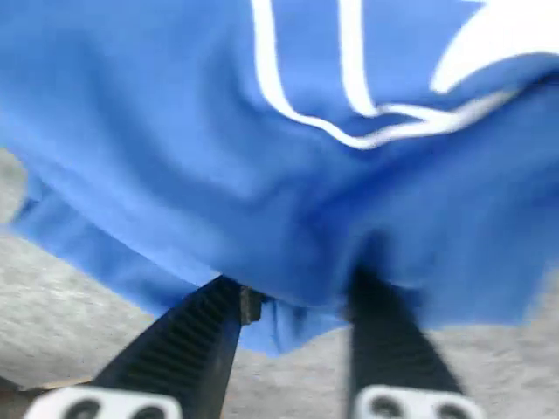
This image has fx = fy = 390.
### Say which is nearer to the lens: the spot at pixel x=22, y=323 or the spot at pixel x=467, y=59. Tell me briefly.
The spot at pixel x=467, y=59, it seems.

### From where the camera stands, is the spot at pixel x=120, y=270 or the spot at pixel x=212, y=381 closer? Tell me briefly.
Should be the spot at pixel x=212, y=381.

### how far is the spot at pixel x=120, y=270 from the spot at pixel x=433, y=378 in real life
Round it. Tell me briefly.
It comes to 11 centimetres.

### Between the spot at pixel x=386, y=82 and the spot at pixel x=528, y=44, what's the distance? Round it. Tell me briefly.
About 3 centimetres.

